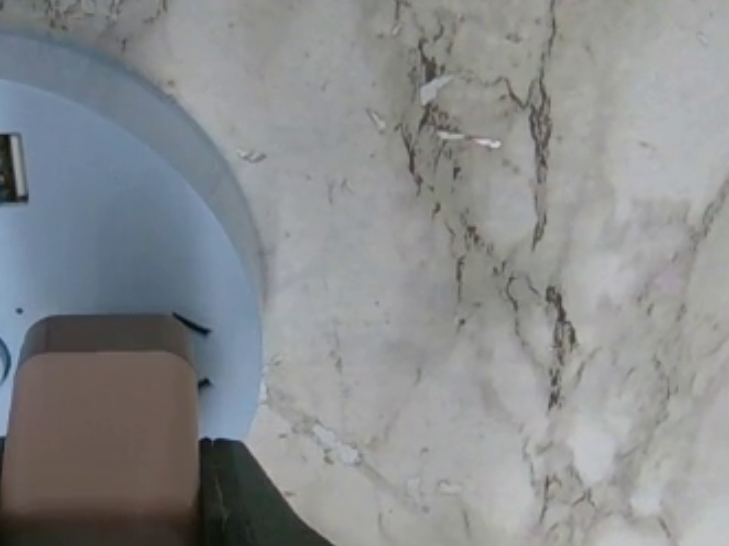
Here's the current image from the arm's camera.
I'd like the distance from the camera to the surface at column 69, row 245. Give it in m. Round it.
0.16

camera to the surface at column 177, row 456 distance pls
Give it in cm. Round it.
12

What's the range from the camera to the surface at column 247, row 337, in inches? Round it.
7

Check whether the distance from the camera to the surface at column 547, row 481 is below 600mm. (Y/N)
Y

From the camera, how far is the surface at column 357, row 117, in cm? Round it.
19

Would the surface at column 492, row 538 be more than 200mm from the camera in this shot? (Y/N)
Y

